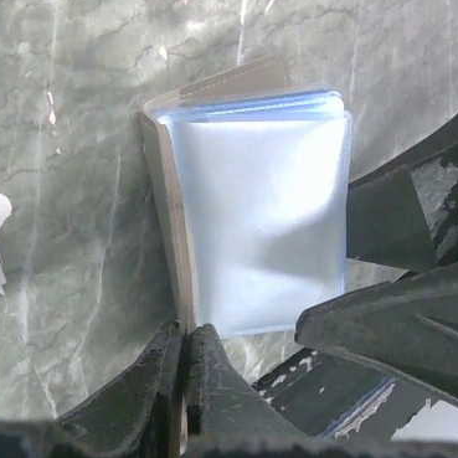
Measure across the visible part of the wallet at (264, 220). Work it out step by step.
Real span: about 10.6 cm
Endpoints: (234, 70), (286, 328)
Span in pixels = sqrt((286 - 234)^2 + (328 - 70)^2) = 263 px
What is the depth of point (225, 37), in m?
0.21
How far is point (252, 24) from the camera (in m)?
0.22
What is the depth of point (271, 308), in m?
0.20
